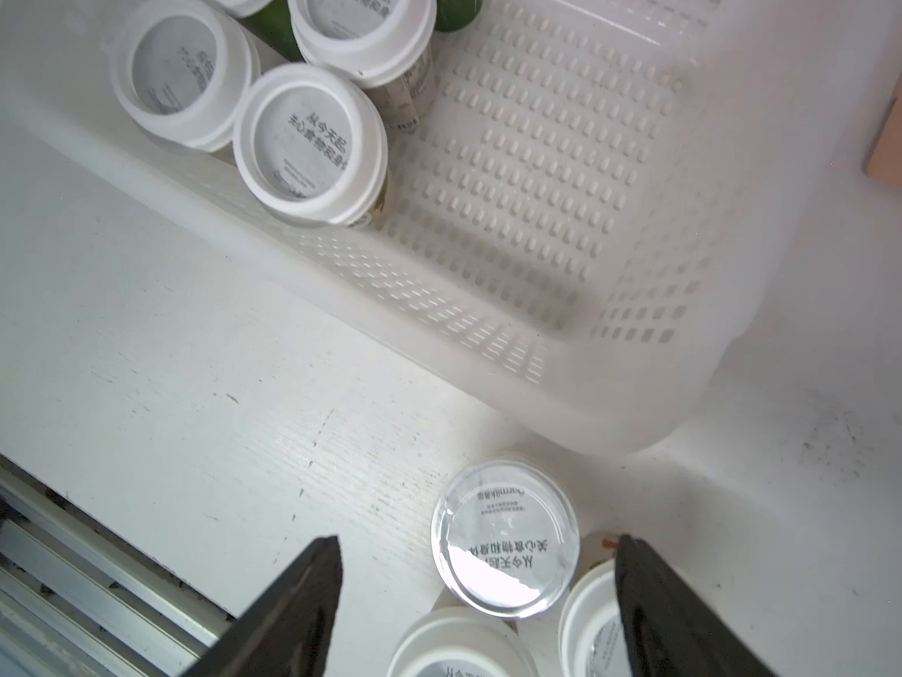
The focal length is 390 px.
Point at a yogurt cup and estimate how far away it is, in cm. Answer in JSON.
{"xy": [311, 152], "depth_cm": 19.0}
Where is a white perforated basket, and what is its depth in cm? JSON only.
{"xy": [611, 161], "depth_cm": 24.9}
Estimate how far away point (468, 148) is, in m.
0.26
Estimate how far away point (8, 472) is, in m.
0.28
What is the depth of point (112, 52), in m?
0.19
